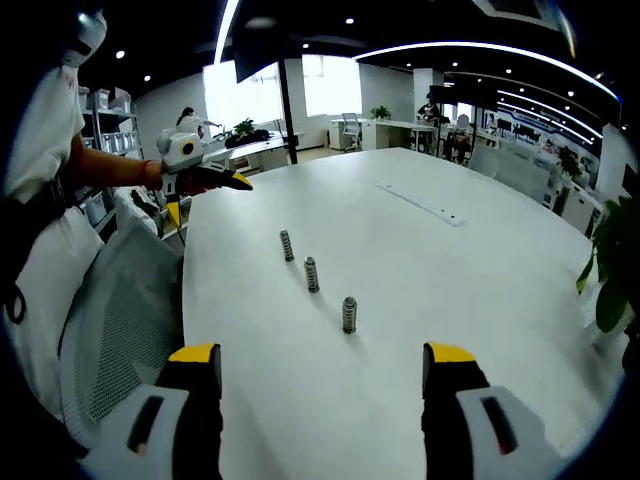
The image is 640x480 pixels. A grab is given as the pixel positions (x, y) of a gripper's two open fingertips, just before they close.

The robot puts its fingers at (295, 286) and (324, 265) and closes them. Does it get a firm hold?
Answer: Yes

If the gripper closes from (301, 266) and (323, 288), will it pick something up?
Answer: Yes

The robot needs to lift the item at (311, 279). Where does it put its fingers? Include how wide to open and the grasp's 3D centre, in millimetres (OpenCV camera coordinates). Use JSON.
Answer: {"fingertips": [[298, 278], [324, 274]], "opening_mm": 37, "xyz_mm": [-16, 40, 292]}

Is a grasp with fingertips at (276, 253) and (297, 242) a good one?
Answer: Yes

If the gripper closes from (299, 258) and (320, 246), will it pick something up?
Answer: No

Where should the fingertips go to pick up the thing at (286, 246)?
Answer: [[274, 245], [300, 248]]

